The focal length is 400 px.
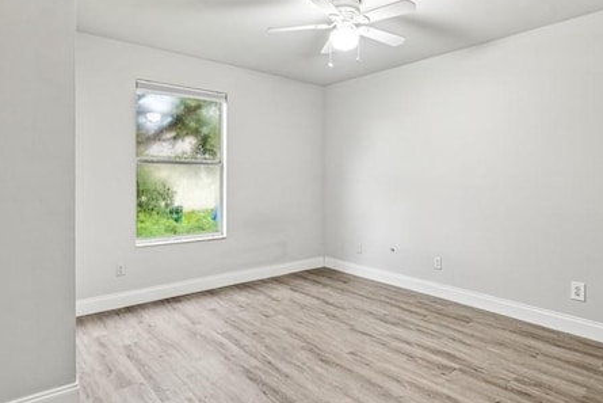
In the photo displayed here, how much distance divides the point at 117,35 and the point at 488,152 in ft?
11.7

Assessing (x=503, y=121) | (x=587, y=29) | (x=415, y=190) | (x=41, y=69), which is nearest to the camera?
(x=41, y=69)

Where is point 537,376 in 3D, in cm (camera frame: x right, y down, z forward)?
(148, 109, 238)

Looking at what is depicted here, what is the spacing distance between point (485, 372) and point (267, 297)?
2.28 meters

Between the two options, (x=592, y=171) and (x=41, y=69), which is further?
(x=592, y=171)

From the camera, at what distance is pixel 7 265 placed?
82.6 inches

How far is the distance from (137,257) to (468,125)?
3470 millimetres

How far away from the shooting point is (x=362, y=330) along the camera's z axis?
10.7 feet

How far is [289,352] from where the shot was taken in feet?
9.51

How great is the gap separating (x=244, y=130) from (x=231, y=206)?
896 millimetres

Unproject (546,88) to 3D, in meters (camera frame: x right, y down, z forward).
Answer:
(2.05, -0.94, 3.07)

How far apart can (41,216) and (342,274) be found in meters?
3.53

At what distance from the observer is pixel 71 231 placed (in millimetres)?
2242

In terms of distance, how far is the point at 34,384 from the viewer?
219 centimetres

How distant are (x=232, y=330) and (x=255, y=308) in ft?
1.72

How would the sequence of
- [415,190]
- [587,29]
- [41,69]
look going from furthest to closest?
[415,190], [587,29], [41,69]

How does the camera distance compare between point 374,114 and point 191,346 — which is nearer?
point 191,346

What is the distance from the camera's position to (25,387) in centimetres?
217

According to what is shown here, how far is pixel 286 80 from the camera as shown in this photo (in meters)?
5.02

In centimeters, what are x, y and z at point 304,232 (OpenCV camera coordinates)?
(6, 41, 532)

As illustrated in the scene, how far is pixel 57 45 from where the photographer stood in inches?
85.2

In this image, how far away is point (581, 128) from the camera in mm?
2863

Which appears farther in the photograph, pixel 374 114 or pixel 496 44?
pixel 374 114
